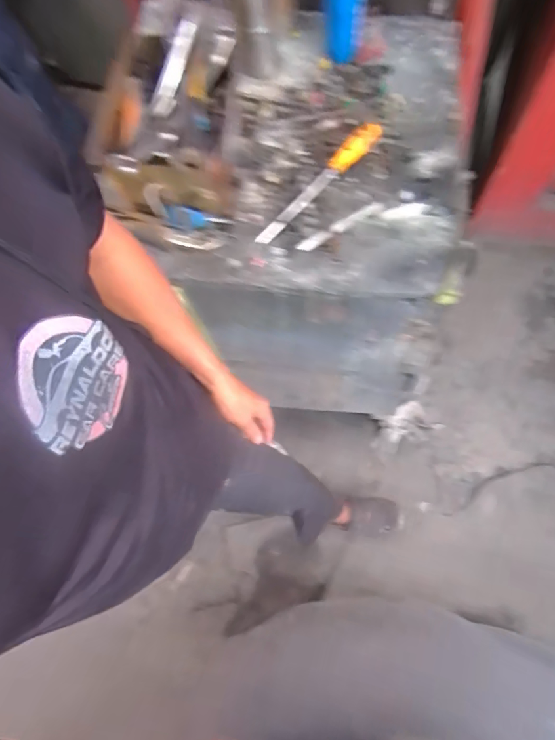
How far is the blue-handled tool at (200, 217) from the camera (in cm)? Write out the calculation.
Edge pixels: (165, 213), (229, 224)
Real size across the view ~ 10.7 cm
Size in the image = sqrt((229 - 165)**2 + (224 - 213)**2) = 65 px
Focal length ~ 430 px
Depth = focal length * real size / size in the image = 430 * 10.7 / 65 = 70.8 cm
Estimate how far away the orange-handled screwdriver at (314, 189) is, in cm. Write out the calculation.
Edge pixels: (255, 239), (381, 124)
Real size across the view ~ 29.0 cm
Size in the image = sqrt((381 - 255)**2 + (239 - 124)**2) = 171 px
Depth = focal length * real size / size in the image = 430 * 29.0 / 171 = 72.9 cm
